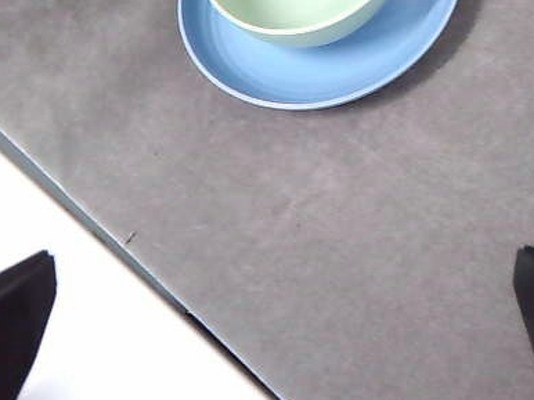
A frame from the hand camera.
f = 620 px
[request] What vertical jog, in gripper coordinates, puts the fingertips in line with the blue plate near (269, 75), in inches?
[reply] Down: 2.1 in.
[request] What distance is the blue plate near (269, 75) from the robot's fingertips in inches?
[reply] 12.1 in.
